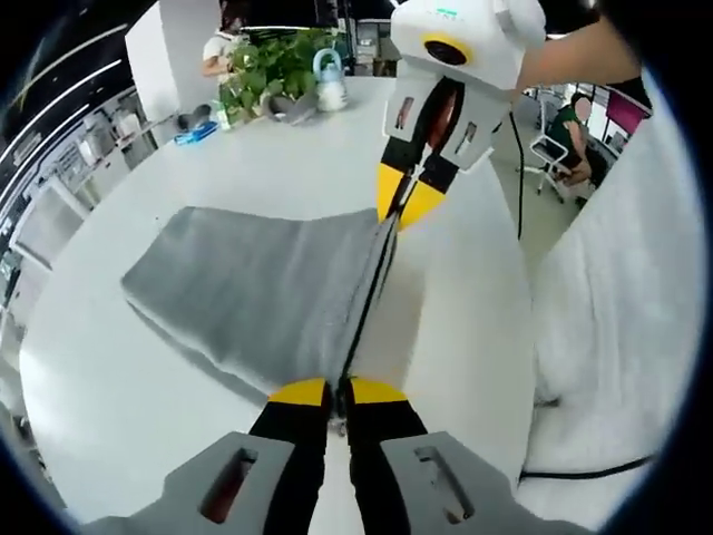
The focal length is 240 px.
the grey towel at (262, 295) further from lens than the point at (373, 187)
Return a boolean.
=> False
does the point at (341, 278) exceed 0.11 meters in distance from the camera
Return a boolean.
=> True
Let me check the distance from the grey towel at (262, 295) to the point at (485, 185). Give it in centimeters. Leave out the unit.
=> 37.6
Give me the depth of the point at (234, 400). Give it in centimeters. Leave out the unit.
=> 15.9
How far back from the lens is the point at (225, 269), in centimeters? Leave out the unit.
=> 22.9
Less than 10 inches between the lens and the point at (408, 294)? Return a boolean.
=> True
